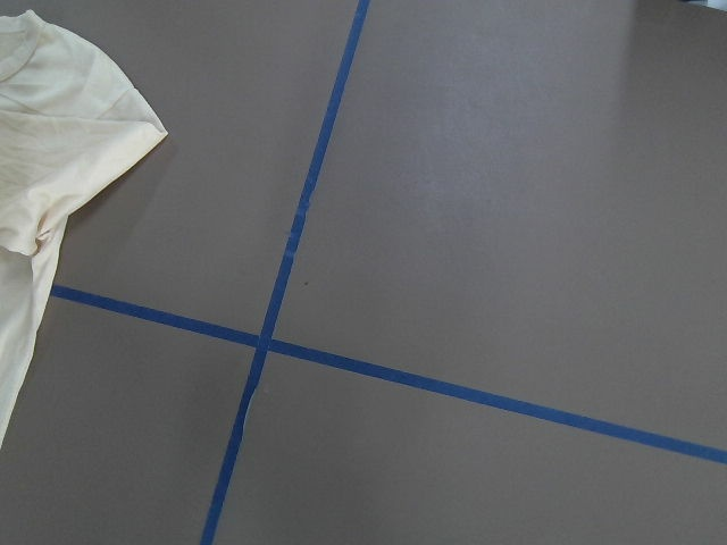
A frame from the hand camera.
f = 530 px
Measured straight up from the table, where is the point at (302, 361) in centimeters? 0.0
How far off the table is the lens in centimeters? 43.7
